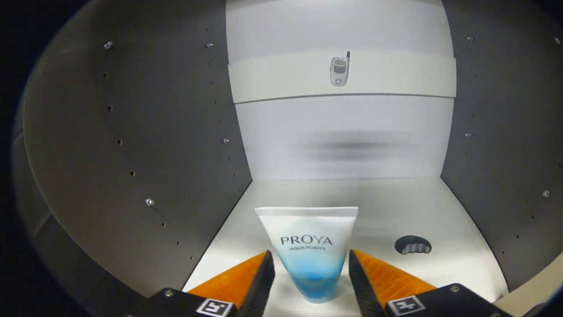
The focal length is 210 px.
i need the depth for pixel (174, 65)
17.7 cm
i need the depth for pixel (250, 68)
27.8 cm
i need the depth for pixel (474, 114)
16.8 cm
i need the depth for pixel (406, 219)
21.3 cm
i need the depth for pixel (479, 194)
16.1 cm
